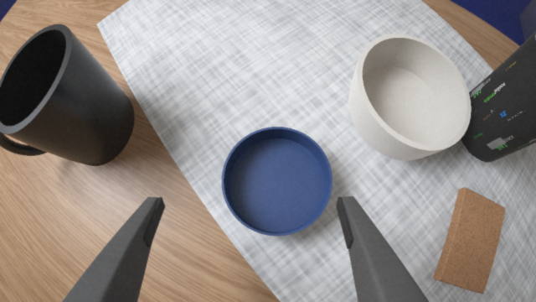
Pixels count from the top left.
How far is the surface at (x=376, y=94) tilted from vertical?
Roughly 90°.
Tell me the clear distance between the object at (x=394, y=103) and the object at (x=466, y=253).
Roughly 3.9 centimetres.
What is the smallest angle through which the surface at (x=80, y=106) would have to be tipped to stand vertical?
Roughly 1°.
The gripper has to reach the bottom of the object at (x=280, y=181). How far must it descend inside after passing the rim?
Roughly 1.8 centimetres.
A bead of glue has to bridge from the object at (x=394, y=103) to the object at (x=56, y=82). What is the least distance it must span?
Roughly 17.4 centimetres.
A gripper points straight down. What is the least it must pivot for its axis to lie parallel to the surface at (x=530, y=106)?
Roughly 0°.
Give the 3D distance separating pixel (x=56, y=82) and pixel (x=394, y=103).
Roughly 24.1 centimetres.
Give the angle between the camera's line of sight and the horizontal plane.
Roughly 73°.
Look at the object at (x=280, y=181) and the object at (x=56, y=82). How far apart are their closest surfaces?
Roughly 9.2 centimetres.
